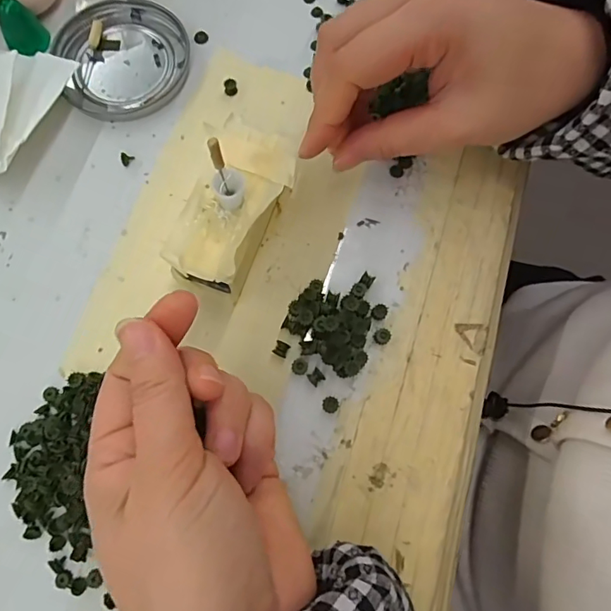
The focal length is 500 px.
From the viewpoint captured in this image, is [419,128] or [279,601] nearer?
[279,601]

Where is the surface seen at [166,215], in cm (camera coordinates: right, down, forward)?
(-7.5, -4.8, 26.2)

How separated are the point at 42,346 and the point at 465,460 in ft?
0.697

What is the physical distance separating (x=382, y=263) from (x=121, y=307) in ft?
0.443

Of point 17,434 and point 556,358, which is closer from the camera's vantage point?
point 17,434

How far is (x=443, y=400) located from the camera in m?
0.248

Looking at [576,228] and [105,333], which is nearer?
[105,333]

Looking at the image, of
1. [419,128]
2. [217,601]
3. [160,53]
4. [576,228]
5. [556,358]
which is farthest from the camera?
[576,228]

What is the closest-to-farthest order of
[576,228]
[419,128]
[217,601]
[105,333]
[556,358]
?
[217,601], [419,128], [105,333], [556,358], [576,228]

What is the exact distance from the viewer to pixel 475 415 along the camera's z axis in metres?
0.248

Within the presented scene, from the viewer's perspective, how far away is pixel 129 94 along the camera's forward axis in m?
0.278

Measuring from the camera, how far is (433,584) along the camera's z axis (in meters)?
0.226

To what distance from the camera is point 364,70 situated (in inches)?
7.81

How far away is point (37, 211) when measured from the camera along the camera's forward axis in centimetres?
26.0

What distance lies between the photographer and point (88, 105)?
0.273 m

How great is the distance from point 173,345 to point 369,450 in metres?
0.112

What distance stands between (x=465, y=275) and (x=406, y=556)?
5.35 inches

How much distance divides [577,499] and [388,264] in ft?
0.423

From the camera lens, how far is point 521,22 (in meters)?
0.195

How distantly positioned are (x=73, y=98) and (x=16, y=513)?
0.218 metres

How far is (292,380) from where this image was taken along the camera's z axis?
24.4 cm

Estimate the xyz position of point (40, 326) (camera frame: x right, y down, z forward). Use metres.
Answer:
(-0.134, 0.010, 0.245)

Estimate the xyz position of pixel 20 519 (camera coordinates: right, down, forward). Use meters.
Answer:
(-0.128, 0.096, 0.220)
